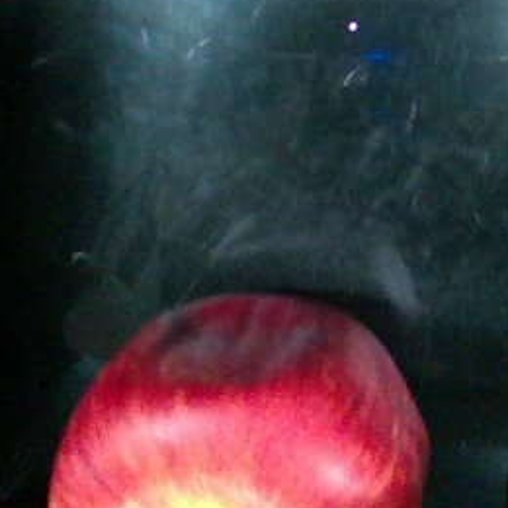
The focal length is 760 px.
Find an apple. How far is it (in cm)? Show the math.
Location: (239, 473)
Edge pixels: (49, 492), (421, 492)
Apparent size = 421 - 49 = 372 px
Actual size ≈ 6.2 cm
Depth = focal length × actual size / apparent size = 760 × 6.2 / 372 = 12.7 cm
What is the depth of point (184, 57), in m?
0.16
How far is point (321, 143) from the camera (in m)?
0.16
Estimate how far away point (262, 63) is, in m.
0.16
